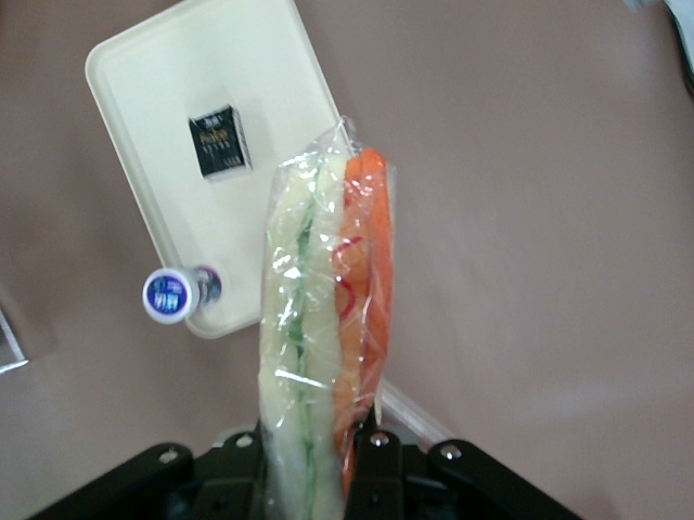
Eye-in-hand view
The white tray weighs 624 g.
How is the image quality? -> The image is slightly soft and grainy, with fairly dim, even lighting.
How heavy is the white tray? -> 624 g
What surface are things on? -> They are on a plain, smooth brownish-grey surface.
does the point at (566,124) sit further than 25 cm away from the lens
Format: JSON -> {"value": true}
does the sandwich at (322,324) exceed 20 cm in distance from the camera
Format: JSON -> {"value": false}
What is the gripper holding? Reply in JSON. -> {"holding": "sandwich in clear plastic wrap"}
How far does the sandwich at (322,324) sit from the point at (576,453)? (Unit: cm) Format: JSON -> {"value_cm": 49.7}
